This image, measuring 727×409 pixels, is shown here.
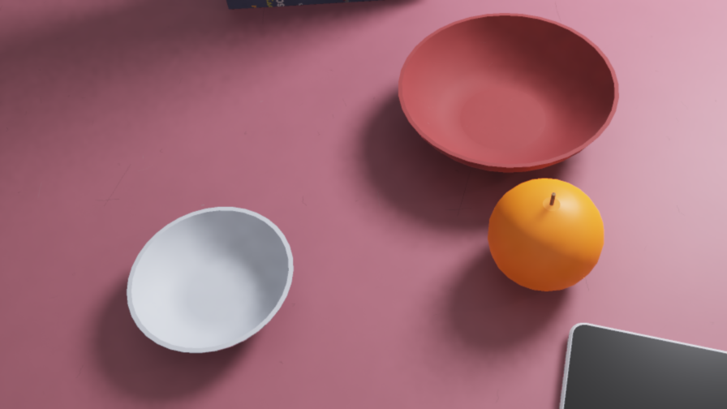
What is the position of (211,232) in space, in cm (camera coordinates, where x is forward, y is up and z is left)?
(50.2, -2.0, 10.8)

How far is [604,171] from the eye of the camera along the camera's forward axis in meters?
0.522

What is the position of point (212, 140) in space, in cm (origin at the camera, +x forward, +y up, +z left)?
(57.3, 5.2, 12.2)

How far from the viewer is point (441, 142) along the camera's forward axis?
0.532 metres

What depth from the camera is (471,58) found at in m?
0.581

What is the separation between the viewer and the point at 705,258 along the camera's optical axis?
0.472m

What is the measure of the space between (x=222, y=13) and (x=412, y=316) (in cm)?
36.5

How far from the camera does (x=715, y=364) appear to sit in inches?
16.56

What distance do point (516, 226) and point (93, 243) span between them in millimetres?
307

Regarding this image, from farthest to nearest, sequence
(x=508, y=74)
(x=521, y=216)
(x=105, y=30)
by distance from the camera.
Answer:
(x=105, y=30) → (x=508, y=74) → (x=521, y=216)

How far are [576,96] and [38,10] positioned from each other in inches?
20.36

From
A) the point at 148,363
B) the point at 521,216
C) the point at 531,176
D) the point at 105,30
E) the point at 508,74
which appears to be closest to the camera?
the point at 521,216

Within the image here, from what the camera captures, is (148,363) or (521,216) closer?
(521,216)

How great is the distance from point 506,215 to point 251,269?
0.179 m

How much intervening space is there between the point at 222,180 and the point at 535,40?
0.273 m

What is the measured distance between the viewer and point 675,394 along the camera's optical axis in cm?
41.2

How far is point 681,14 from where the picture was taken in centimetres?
61.4

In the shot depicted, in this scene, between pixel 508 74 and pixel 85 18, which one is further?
pixel 85 18

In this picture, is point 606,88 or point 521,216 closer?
point 521,216

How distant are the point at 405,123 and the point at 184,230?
0.630 feet

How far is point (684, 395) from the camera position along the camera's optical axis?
0.411 metres

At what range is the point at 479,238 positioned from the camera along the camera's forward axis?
1.628 ft

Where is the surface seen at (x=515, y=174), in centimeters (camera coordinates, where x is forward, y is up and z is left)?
(52.7, 2.2, -11.3)
